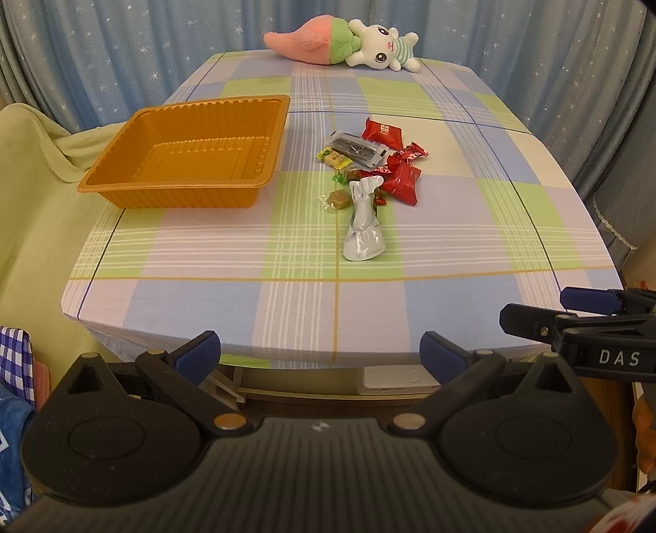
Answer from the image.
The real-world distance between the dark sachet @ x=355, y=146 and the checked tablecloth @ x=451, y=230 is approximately 17.8 cm.
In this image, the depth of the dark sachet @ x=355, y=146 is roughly 41.4 cm.
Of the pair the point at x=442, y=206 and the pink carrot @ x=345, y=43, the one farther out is the pink carrot @ x=345, y=43.
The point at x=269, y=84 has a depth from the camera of 58.3 cm.
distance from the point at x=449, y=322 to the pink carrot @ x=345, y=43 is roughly 64.1 cm
